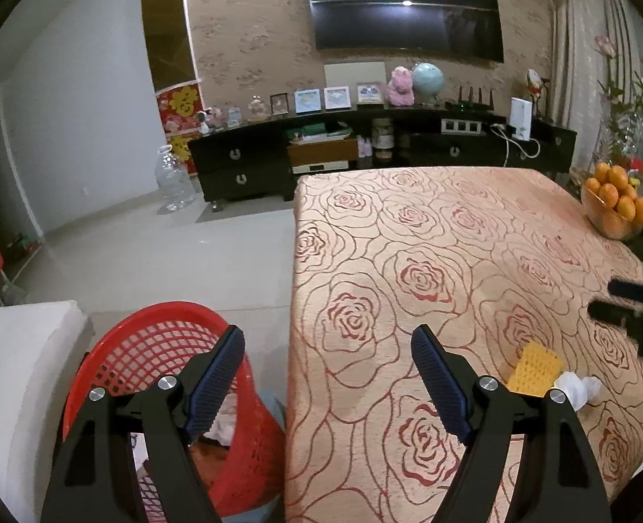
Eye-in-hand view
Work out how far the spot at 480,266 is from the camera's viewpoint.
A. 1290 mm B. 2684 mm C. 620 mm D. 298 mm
D.
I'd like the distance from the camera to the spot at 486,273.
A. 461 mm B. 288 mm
B.
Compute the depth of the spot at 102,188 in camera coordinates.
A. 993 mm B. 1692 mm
B.
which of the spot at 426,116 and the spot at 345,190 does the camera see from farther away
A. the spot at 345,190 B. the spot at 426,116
B.
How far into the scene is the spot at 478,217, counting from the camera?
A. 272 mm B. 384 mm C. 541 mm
B.
